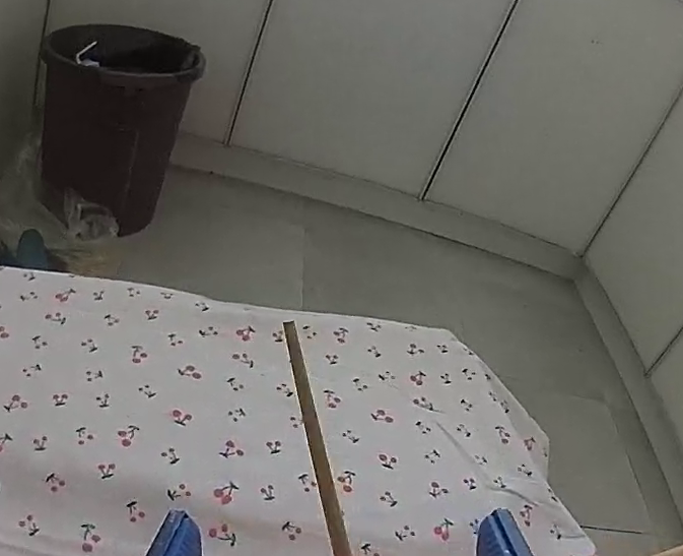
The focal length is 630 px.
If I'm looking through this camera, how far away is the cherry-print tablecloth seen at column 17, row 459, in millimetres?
341 mm.
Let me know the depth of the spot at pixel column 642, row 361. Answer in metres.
1.066 m.
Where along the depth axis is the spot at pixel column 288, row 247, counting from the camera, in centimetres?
112.6 cm.
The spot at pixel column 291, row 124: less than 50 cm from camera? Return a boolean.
False
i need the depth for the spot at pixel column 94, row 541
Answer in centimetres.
32.2 cm.
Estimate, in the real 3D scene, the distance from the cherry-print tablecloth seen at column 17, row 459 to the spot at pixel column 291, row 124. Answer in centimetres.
91.6 cm.
